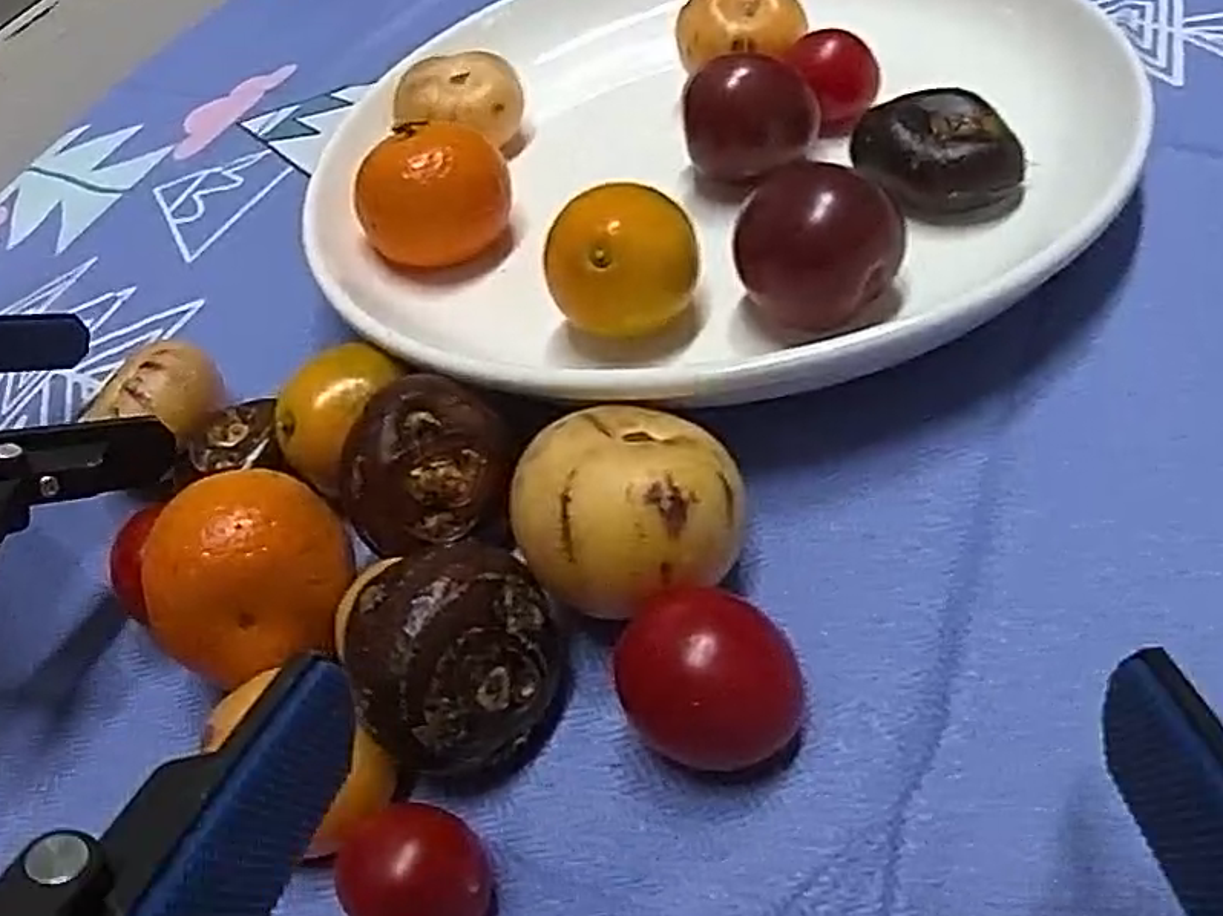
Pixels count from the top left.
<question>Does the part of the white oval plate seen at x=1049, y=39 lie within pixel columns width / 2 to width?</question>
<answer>yes</answer>
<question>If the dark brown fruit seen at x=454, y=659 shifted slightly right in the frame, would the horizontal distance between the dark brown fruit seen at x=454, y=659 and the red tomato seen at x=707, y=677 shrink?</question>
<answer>yes</answer>
